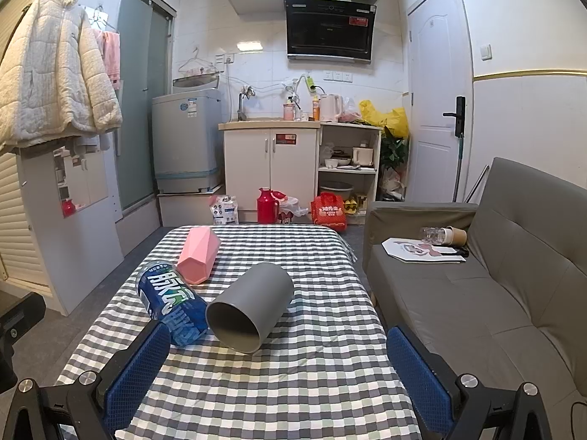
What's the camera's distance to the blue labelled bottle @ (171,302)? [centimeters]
approx. 25.2 cm
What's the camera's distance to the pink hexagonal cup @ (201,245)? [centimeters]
approx. 40.4 cm
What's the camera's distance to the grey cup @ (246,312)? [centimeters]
approx. 24.6 cm
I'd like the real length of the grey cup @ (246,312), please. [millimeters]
approx. 113 mm
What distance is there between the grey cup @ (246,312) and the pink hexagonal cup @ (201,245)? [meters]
approx. 0.194 m
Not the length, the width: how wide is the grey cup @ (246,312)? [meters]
approx. 0.066 m
